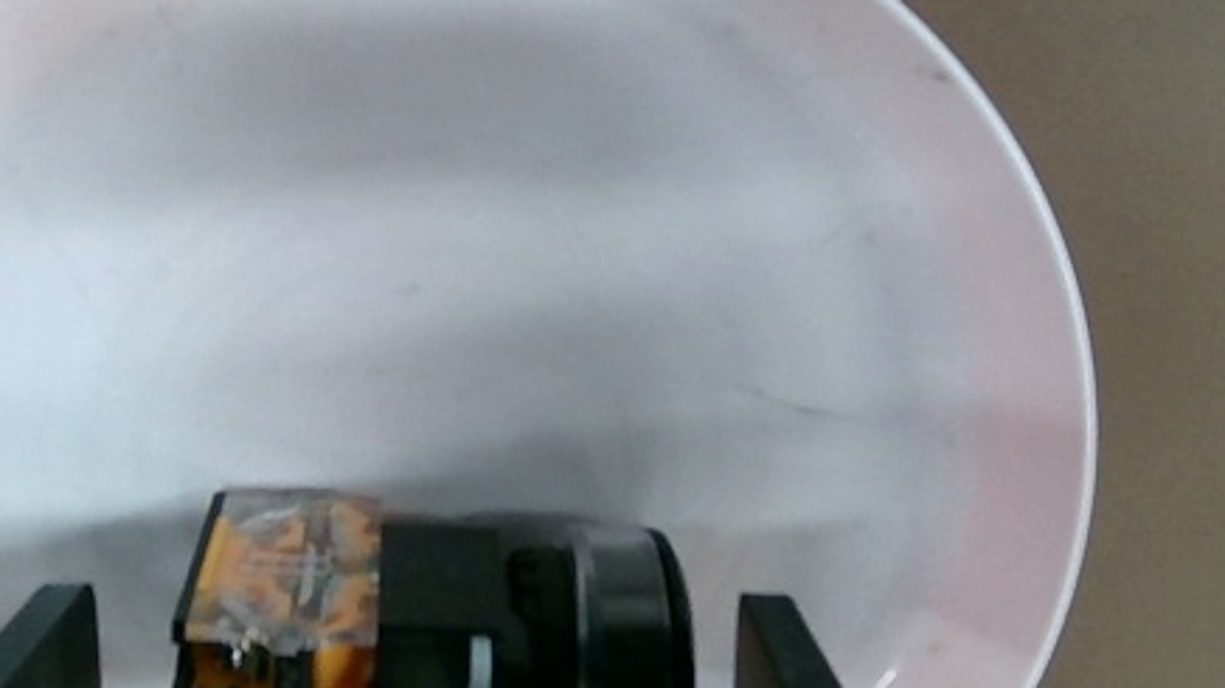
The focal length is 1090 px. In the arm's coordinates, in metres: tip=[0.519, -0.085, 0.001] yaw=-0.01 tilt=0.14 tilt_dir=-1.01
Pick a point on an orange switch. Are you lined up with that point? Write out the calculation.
Orange switch: pixel (408, 664)
Going straight down, the gripper lands at: (426, 619)
Gap right in the image: about -0.003 m
Gap up in the image: about 0.012 m, after correcting for the viewing angle (in raw pixels, the point is below the landing spot)
Image right, in the arm's axes = (cos(yaw), sin(yaw)) = (cos(-0.01), sin(-0.01)) = (1.000, -0.010)
Image up, in the arm's axes = (-sin(yaw), cos(yaw)) = (0.010, 1.000)
Move = gap right * image right + gap up * image up = -0.003 * (1.000, -0.010) + 0.012 * (0.010, 1.000) = (-0.003, 0.012) m
Goal = tip + move = (0.519, -0.085) + (-0.003, 0.012) = (0.516, -0.073) m
Distance to move = sqrt((-0.003)^2 + 0.012^2) = 0.012 m
Lined up (within 0.02 m)? 0.012 < 0.02, so yes
